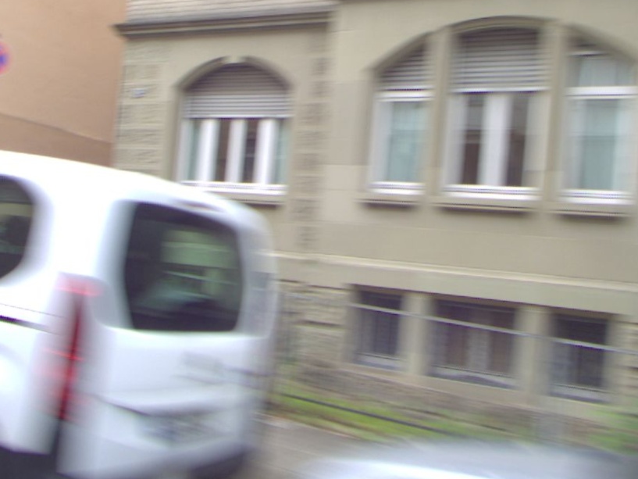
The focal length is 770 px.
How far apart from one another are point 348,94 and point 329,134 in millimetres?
525

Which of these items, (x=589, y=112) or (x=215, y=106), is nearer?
(x=589, y=112)

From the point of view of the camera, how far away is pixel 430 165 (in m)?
8.95

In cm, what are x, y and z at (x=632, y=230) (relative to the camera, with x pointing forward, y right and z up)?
(787, 321, 8)

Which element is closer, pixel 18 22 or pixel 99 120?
pixel 18 22

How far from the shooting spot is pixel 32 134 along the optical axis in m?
16.9

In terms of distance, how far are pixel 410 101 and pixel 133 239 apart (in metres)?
6.41

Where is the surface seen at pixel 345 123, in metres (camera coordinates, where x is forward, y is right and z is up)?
(9.50, 0.32, 1.38)

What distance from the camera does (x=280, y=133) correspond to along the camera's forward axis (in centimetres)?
1152

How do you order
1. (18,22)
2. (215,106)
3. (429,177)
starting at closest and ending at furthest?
1. (429,177)
2. (215,106)
3. (18,22)

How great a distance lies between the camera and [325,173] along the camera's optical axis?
377 inches

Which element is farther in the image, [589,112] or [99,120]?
[99,120]

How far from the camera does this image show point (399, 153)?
378 inches

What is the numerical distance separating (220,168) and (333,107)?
499 centimetres

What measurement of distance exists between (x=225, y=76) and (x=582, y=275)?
6316mm

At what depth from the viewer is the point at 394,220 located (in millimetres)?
9100

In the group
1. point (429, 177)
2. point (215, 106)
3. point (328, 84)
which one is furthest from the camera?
point (215, 106)

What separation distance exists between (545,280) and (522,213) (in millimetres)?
743

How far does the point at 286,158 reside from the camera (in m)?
11.3

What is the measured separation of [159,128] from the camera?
39.6 ft

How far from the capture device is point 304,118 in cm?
1093

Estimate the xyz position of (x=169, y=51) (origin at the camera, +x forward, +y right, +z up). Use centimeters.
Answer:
(1212, -236, 284)

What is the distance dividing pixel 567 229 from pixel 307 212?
3.83m
